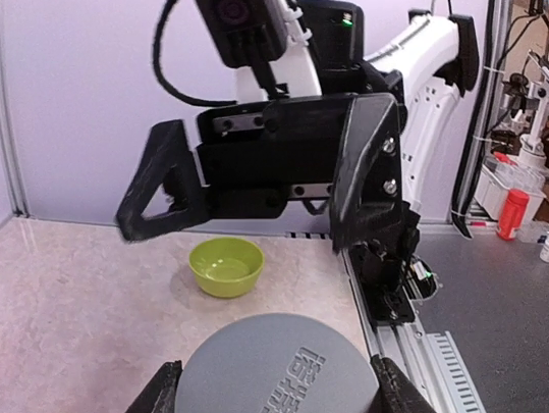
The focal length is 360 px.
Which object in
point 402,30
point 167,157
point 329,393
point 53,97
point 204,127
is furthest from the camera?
point 53,97

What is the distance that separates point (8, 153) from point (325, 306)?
0.74m

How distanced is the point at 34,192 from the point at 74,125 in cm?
21.5

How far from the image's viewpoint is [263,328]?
8.5 cm

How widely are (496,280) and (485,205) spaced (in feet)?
0.99

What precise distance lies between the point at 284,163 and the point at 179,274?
413 millimetres

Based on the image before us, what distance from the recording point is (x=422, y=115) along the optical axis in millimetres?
420

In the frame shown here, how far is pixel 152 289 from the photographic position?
0.52m

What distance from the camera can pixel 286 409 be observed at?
74mm

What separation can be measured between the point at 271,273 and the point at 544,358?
46.0 cm

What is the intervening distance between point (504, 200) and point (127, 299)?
2.608 feet

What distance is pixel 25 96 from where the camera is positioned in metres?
0.61

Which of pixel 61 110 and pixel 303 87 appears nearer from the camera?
pixel 303 87

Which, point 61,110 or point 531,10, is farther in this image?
point 61,110

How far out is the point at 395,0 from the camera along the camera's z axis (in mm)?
552

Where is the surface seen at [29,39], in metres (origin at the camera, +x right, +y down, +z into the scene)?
(-0.500, -0.338, 0.559)

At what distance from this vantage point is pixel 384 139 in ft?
0.50

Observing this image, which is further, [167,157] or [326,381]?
[167,157]

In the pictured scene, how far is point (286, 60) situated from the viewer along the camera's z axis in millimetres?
184

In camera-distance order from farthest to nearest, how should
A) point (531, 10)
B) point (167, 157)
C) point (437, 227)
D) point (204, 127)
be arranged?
1. point (437, 227)
2. point (531, 10)
3. point (204, 127)
4. point (167, 157)

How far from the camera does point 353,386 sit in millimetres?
77

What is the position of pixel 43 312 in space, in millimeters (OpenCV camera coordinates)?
(-339, 157, 438)

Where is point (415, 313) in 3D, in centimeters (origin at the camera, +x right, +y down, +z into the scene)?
(21.1, 16.1, 49.7)
